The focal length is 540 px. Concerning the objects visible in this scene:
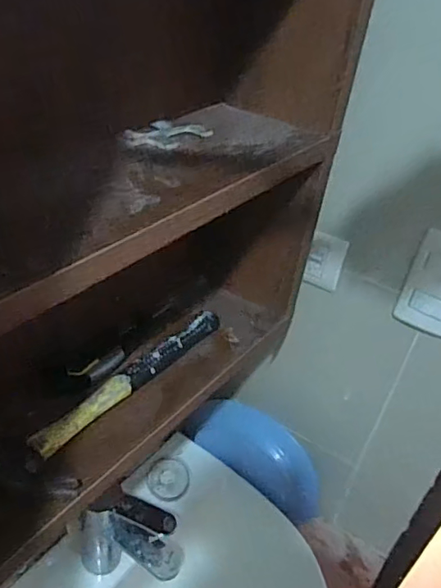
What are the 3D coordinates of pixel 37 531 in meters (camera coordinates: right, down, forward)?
(-0.137, 0.177, 0.376)

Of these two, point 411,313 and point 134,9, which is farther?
point 411,313

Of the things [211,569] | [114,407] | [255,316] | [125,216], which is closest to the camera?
[125,216]

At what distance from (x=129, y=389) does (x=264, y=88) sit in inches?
12.03

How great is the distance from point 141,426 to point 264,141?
0.903 ft

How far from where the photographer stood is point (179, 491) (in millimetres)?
775

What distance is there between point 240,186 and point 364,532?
641mm

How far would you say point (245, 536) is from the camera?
2.508 ft

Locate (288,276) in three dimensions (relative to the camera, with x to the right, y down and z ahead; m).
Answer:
(0.076, -0.016, 0.623)

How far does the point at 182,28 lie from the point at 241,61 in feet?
0.20

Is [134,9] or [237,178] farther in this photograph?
[134,9]

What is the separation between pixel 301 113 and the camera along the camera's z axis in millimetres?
537

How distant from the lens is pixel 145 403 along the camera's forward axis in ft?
1.64

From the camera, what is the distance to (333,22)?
1.632 feet

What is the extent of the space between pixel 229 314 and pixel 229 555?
0.38m

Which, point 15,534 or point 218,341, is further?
point 218,341

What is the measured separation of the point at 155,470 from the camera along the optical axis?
784 mm

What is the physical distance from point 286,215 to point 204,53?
17.2 centimetres

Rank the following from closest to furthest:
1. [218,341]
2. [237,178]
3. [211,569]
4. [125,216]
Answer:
[125,216] < [237,178] < [218,341] < [211,569]

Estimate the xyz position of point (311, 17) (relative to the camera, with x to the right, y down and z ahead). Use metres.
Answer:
(0.074, -0.227, 0.503)

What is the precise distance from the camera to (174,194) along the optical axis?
0.39 metres

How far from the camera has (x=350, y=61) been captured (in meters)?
0.52

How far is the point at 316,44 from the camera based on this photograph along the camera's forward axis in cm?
51.0
